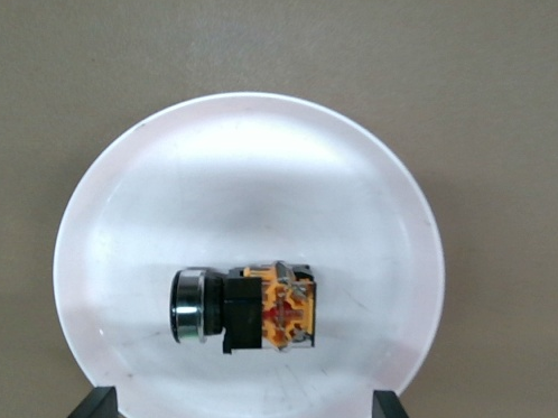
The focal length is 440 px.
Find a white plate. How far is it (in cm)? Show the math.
Position in the image: (228, 179)
Edge pixels: (54, 276), (443, 276)
Span in pixels = 443 - 54 = 389 px
Real span: about 18.1 cm
Distance = focal length * real span / span in pixels = 440 * 18.1 / 389 = 20.5 cm
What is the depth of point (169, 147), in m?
0.201
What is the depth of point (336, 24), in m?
0.194
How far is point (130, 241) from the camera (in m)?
0.215
